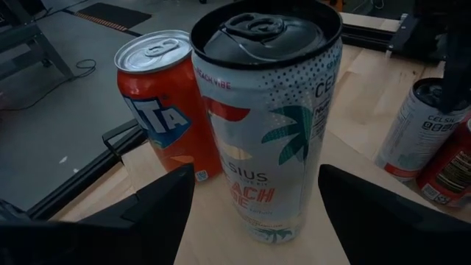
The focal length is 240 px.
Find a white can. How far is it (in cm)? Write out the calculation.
Pixel: (422, 128)
Endpoints: (398, 113), (439, 146)
Apparent size = sqrt((439 - 398)^2 + (146 - 113)^2) = 53 px
Physical size ≈ 6.0 cm
Depth = focal length * physical size / apparent size = 240 * 6.0 / 53 = 27.2 cm
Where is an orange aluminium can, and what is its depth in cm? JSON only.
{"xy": [157, 87], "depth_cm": 14.6}
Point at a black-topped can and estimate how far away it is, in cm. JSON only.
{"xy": [267, 43], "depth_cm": 9.1}
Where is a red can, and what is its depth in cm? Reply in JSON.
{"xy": [444, 179], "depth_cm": 29.4}
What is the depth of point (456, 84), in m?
0.205
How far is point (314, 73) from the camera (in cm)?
8.3
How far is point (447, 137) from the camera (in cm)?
27.4
